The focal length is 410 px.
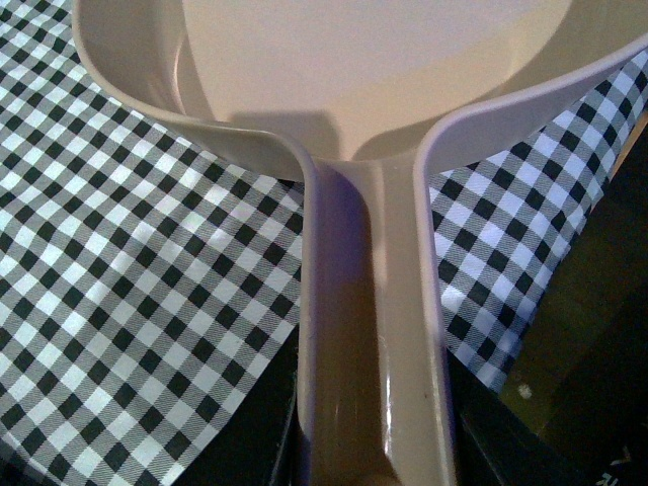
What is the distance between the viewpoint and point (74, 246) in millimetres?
232

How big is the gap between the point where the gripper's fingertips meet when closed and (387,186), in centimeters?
4.0

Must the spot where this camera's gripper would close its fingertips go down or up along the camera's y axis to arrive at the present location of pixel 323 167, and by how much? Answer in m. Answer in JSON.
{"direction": "up", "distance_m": 0.043}

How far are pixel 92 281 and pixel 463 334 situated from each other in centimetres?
20.2

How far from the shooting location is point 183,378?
0.20 metres

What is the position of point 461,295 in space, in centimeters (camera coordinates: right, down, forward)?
(7.0, 2.4, 20.5)

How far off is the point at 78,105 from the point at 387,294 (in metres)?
0.26

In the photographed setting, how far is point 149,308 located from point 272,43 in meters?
0.15

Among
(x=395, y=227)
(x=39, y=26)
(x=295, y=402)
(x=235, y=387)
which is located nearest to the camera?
(x=295, y=402)

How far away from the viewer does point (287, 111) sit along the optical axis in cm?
18.1

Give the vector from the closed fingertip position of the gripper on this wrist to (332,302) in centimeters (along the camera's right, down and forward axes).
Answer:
(-0.7, -0.8, -0.6)

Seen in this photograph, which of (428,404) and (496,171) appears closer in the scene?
(428,404)

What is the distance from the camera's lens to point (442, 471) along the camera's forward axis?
6.9 centimetres

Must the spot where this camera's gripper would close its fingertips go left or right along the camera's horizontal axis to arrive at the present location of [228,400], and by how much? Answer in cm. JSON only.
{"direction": "left", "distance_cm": 5.6}

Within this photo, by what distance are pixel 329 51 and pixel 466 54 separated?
2.37 inches

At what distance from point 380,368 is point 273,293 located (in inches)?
4.90

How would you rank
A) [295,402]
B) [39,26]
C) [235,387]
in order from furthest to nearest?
[39,26] → [235,387] → [295,402]

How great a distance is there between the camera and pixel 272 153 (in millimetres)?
109

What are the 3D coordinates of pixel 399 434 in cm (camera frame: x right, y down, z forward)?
(1.6, 3.9, 8.4)

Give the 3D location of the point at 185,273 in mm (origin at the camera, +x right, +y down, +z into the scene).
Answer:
(-75, 14, 221)

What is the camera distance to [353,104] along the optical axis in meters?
0.18

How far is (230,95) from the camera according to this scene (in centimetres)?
18.7

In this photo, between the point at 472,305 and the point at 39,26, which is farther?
the point at 39,26

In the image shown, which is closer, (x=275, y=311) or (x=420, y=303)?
(x=420, y=303)

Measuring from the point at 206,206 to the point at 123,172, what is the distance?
0.201 feet

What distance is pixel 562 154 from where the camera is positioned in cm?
22.7

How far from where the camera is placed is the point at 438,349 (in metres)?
0.08
